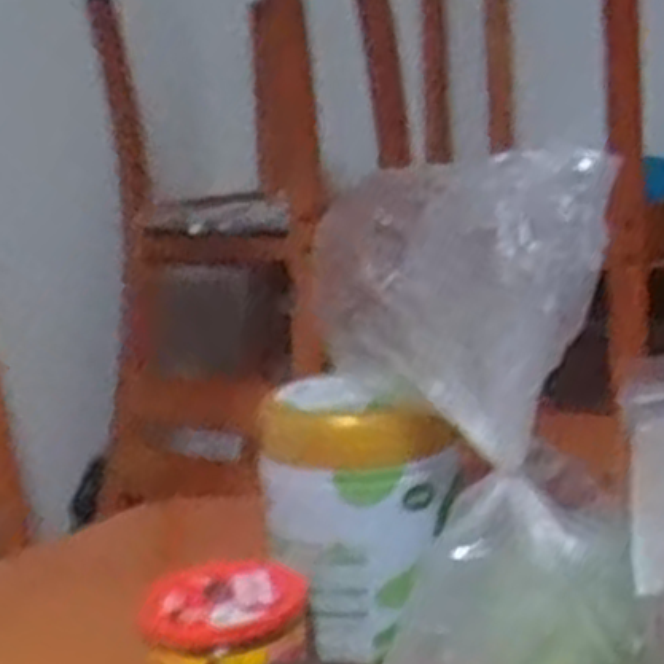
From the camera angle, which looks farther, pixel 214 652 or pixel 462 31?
pixel 462 31

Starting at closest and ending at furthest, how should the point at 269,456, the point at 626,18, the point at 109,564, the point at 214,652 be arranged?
the point at 214,652 → the point at 269,456 → the point at 109,564 → the point at 626,18

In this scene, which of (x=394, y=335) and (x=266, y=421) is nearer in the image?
(x=394, y=335)

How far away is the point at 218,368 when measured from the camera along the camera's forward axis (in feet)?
5.545

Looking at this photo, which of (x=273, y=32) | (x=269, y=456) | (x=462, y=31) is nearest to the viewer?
(x=269, y=456)

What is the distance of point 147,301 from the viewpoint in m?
1.713

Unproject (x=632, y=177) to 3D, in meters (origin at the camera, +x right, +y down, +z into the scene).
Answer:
(0.389, -0.200, 1.507)

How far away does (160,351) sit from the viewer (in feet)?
5.627

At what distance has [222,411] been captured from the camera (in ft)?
5.514

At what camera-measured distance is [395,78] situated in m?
1.484

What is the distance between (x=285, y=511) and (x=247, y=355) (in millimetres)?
907

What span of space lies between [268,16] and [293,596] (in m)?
0.947

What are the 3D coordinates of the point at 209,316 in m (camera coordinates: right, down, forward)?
(-0.167, -0.023, 1.677)

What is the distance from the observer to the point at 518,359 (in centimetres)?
62.2

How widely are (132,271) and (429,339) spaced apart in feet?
3.651

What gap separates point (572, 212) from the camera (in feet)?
1.980

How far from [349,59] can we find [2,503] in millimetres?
753

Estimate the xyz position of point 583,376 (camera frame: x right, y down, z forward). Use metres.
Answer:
(0.297, 0.053, 1.389)

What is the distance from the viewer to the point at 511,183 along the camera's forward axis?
24.45 inches

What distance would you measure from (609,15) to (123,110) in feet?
2.231

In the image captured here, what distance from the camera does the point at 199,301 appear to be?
167.9cm

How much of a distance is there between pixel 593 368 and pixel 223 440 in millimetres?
536

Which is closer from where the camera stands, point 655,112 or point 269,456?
point 269,456
